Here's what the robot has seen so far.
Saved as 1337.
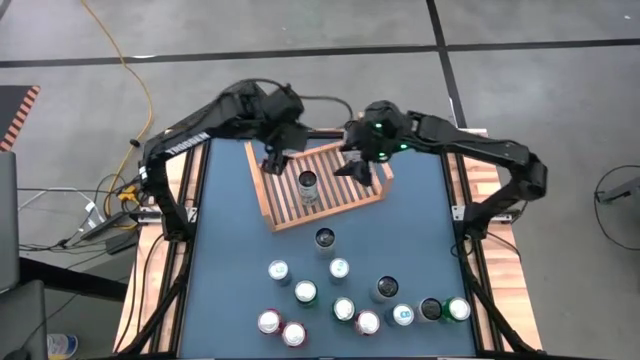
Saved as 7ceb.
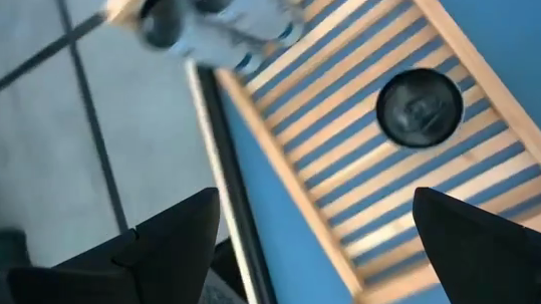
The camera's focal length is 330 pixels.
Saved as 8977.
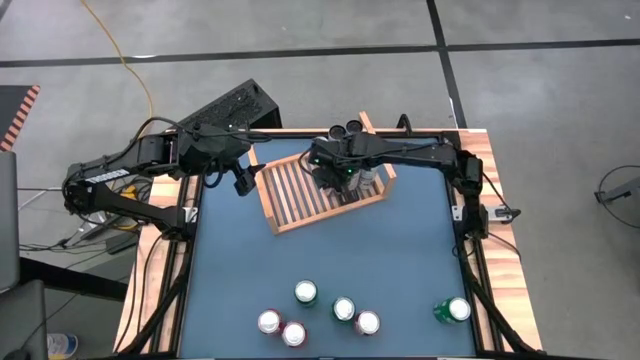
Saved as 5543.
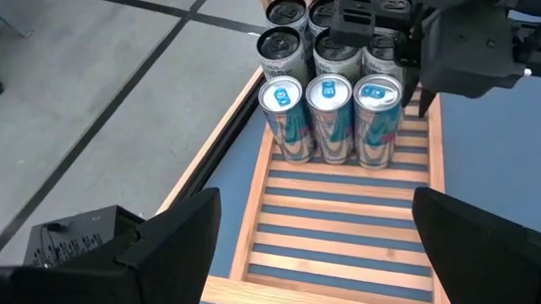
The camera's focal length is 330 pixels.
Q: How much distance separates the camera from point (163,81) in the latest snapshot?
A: 191.5 centimeters.
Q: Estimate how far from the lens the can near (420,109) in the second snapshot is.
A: 20.7 centimeters.
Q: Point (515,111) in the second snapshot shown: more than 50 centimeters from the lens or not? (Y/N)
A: N.
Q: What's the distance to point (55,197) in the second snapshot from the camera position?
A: 211.7 centimeters.
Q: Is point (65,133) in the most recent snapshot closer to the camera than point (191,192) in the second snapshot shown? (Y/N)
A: N.
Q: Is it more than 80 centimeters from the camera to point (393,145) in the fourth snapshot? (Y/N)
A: N.
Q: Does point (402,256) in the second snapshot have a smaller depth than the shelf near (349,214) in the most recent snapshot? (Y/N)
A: Y.
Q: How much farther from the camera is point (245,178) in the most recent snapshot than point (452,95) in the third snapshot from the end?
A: 29.4 centimeters.
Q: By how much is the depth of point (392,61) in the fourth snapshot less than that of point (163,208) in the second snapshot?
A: 135.7 centimeters.
